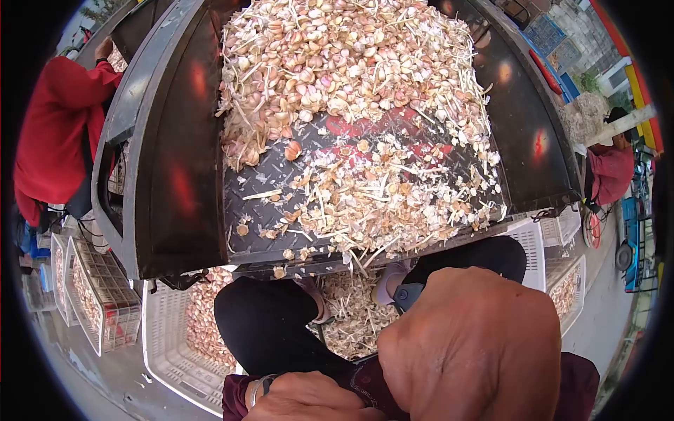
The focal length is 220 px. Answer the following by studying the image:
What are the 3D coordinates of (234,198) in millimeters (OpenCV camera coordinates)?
(-203, -18, 380)

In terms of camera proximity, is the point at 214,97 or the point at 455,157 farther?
the point at 455,157

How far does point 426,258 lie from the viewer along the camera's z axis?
0.576m

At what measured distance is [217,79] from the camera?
34.3cm

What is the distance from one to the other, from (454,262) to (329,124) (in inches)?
19.11

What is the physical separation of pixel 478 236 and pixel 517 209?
13.7 cm

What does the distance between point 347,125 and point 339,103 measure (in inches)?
2.00

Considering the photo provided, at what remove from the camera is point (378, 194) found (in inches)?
16.08

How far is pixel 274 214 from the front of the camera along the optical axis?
38.5 cm

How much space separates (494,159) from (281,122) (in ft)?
1.712

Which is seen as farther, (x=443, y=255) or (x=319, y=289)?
(x=319, y=289)

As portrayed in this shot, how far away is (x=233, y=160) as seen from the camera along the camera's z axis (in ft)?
1.230

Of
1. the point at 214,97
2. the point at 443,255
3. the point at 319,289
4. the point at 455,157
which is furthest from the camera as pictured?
the point at 319,289

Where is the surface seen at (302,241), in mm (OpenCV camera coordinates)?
(-69, 60, 379)

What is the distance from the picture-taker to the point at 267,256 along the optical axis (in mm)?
370

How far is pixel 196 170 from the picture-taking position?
0.975 feet

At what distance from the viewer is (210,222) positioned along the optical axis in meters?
0.318

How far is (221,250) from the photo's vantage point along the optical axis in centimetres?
34.0

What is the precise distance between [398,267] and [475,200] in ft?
1.110

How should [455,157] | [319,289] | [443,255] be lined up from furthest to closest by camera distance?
[319,289]
[443,255]
[455,157]

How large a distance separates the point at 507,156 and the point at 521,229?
432 millimetres

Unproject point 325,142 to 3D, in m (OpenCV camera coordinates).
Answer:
(-0.032, -0.132, 0.421)
